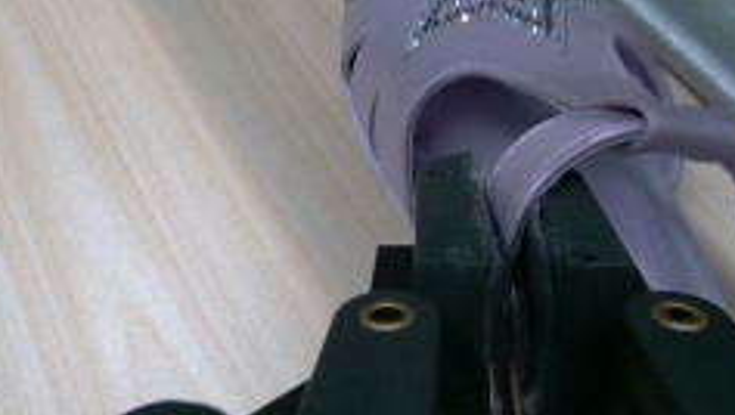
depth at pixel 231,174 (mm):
182
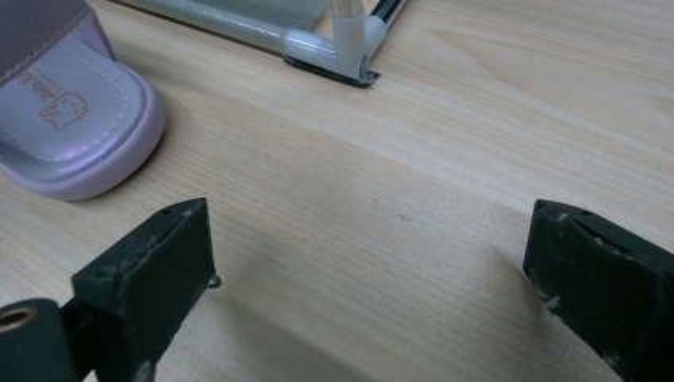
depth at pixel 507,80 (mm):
135
